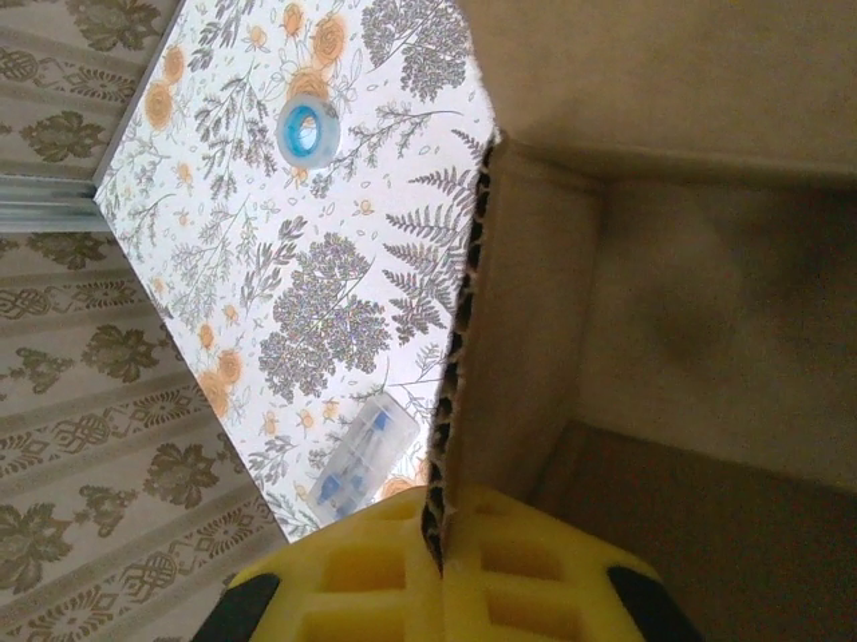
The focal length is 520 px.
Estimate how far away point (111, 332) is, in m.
0.543
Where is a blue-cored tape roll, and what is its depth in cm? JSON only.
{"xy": [308, 123], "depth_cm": 36.7}
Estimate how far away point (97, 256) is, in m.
0.580
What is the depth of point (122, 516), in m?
0.455
